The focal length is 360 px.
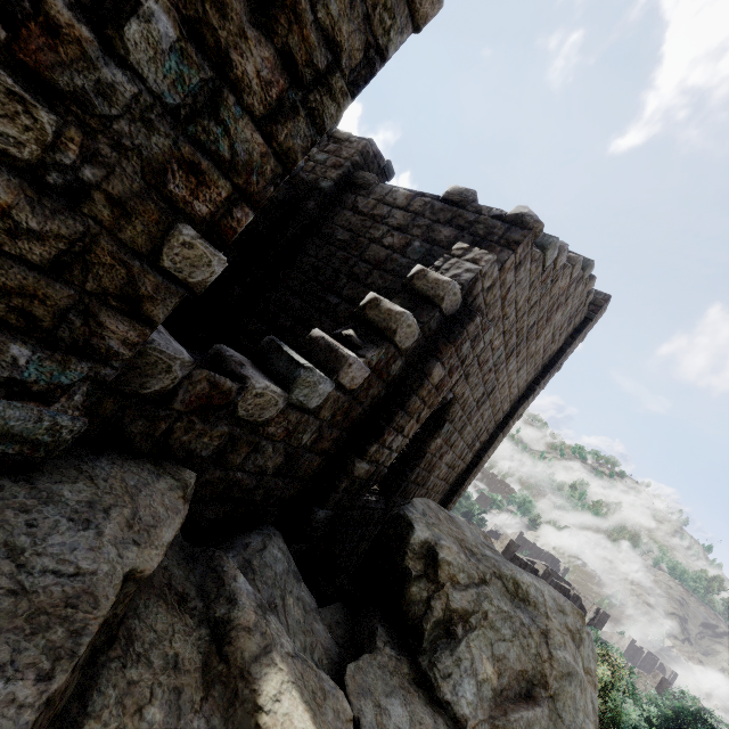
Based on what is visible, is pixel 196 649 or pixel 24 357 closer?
pixel 24 357

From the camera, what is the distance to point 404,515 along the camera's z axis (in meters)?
5.82

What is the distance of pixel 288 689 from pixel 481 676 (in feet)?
13.6

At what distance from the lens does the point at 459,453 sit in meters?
12.1

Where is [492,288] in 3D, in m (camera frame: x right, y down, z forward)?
(2.35, -1.39, 6.67)

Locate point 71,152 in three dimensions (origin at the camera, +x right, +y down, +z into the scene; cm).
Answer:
(-130, -94, 162)

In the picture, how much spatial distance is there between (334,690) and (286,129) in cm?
402

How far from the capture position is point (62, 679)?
59.2 inches

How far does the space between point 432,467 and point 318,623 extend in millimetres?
6505

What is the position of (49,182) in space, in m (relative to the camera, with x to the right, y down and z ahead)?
(-1.40, -0.81, 1.62)

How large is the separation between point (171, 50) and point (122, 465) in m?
2.68

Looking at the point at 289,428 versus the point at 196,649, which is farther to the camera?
the point at 289,428

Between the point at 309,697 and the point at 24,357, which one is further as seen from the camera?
the point at 309,697

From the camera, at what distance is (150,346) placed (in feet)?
8.68

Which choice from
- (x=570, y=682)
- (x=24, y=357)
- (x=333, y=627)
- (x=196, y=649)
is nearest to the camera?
(x=24, y=357)

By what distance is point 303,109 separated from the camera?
2234 millimetres

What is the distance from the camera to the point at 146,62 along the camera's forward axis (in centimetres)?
164

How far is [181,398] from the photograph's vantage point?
311 cm

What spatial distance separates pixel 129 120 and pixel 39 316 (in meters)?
1.06

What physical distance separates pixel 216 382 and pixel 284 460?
1854 mm

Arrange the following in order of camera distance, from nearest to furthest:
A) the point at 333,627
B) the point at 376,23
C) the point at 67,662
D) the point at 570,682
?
the point at 67,662, the point at 376,23, the point at 333,627, the point at 570,682

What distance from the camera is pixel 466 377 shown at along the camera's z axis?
852 centimetres

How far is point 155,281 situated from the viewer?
7.05 feet
